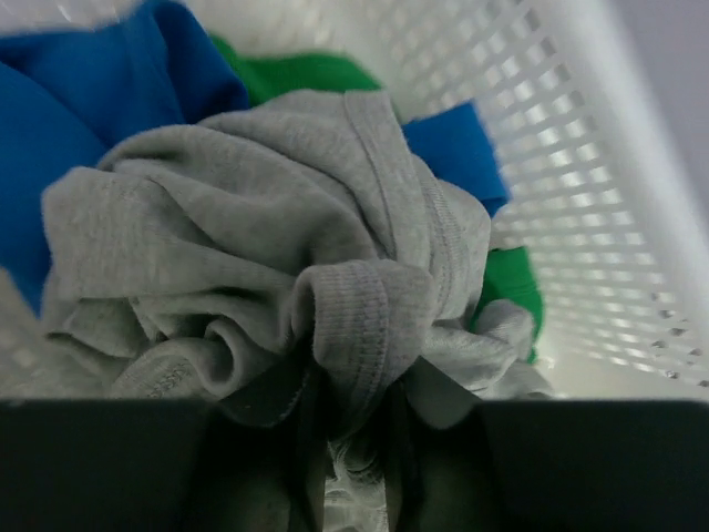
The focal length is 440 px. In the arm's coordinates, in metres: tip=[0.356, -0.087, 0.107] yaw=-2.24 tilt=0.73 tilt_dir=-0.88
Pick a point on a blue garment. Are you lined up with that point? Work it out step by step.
Blue garment: at (80, 91)
Spot straight below the gripper: (353, 327)
Error right in the picture ≈ -0.087 m
Error up in the picture ≈ 0.080 m
Picture right, in the arm's axes = (cos(yaw), sin(yaw)) = (cos(-2.24), sin(-2.24)) = (-0.620, -0.784)
Picture up, in the arm's axes = (-sin(yaw), cos(yaw)) = (0.784, -0.620)
Move = error right × picture right + error up × picture up = -0.087 × (-0.620, -0.784) + 0.080 × (0.784, -0.620) = (0.117, 0.019) m
Target = tip + move = (0.356, -0.087) + (0.117, 0.019) = (0.473, -0.068) m
Length of the move = √(0.117² + 0.019²) = 0.119 m
Lined up (within 0.02 m)? 0.119 ≥ 0.02, so no
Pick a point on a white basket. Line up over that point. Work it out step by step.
White basket: at (604, 211)
Spot straight below the gripper: (353, 327)
Error right in the picture ≈ 0.110 m
Error up in the picture ≈ 0.038 m
Picture right, in the arm's axes = (cos(yaw), sin(yaw)) = (cos(-2.24), sin(-2.24)) = (-0.620, -0.784)
Picture up, in the arm's axes = (-sin(yaw), cos(yaw)) = (0.784, -0.620)
Move = error right × picture right + error up × picture up = 0.110 × (-0.620, -0.784) + 0.038 × (0.784, -0.620) = (-0.038, -0.110) m
Target = tip + move = (0.356, -0.087) + (-0.038, -0.110) = (0.318, -0.197) m
Length of the move = √((-0.038)² + (-0.110)²) = 0.116 m
Lined up before moving (within 0.02 m)? 0.116 ≥ 0.02, so no
